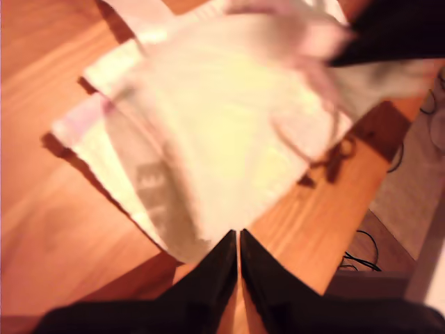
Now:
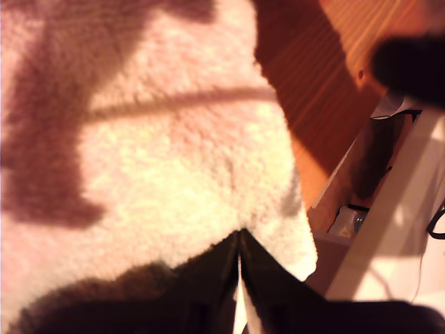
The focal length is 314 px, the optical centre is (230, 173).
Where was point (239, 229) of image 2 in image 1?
moved
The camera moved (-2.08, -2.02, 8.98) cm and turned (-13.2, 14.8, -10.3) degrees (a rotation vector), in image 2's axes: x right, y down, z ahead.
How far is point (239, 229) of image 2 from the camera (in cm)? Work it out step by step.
Match in image 1: it moved, so can't triangulate
Estimated depth ≈ 12.7 cm
